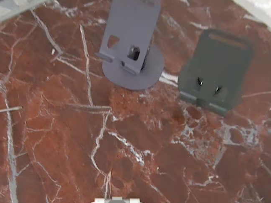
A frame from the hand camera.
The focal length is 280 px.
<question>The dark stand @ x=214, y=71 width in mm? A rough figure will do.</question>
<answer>63</answer>
